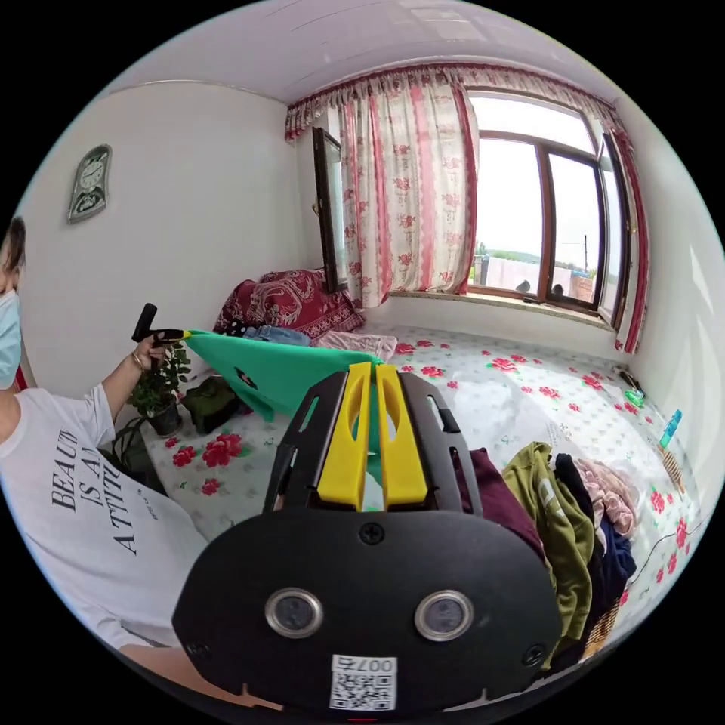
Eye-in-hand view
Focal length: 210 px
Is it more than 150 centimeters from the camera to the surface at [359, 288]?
yes
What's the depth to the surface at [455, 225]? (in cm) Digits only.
164.6
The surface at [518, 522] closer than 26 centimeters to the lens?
no
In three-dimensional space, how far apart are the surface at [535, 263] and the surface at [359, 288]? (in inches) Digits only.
75.6
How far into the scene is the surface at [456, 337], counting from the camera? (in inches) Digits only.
81.1
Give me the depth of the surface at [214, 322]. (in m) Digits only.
1.713
